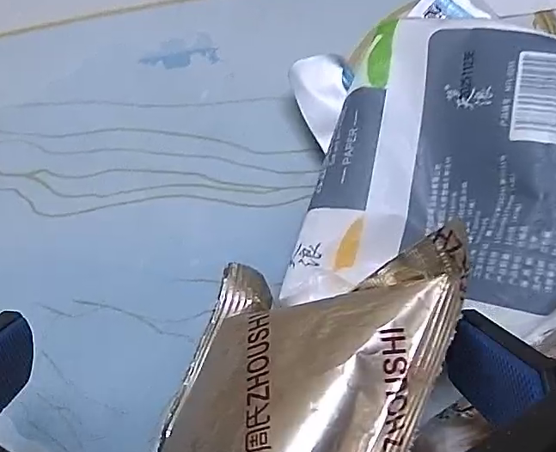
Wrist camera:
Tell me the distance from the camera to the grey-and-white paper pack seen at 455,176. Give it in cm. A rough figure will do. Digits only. 20
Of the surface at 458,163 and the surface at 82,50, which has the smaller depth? surface at 458,163
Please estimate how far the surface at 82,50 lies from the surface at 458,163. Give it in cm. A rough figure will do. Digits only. 19
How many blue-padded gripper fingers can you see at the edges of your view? I can see two gripper fingers.
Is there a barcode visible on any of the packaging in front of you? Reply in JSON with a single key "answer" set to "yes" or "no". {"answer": "yes"}
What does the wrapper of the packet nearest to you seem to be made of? It seems to be made of shiny foil or metallic plastic film.
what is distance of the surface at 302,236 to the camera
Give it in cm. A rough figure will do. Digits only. 21
